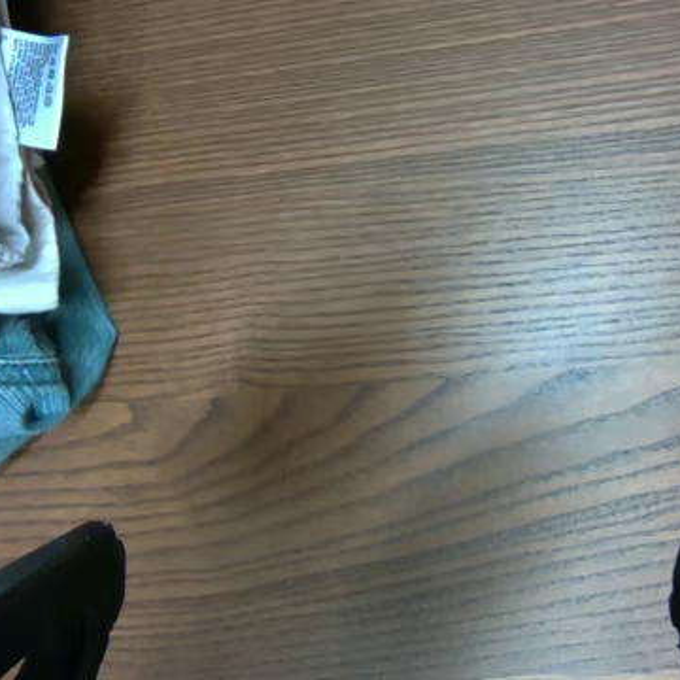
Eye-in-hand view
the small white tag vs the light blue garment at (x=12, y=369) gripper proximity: the light blue garment
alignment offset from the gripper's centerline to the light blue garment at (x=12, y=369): 0.130 m left and 0.026 m down
